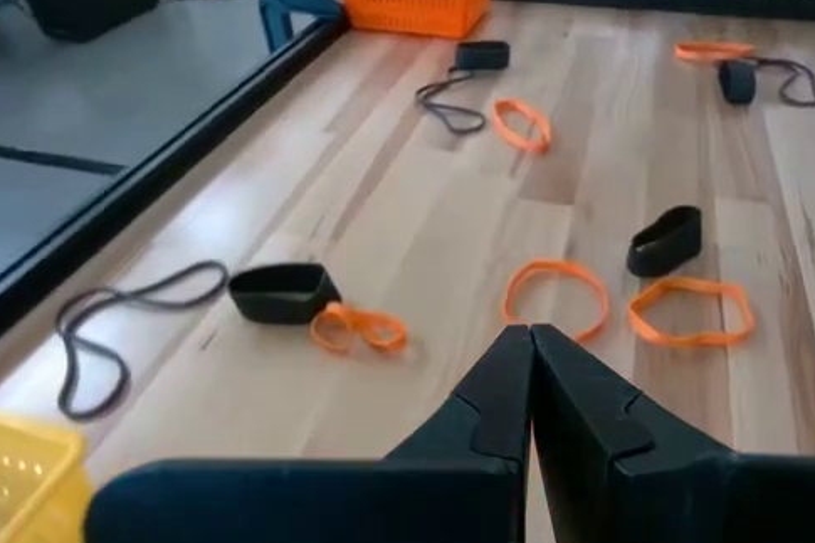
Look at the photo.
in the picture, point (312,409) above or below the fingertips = below
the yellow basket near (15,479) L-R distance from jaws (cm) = left: 18.0
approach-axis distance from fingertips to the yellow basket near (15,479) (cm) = 5.9
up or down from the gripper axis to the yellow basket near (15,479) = down
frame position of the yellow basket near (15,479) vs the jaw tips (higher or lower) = lower
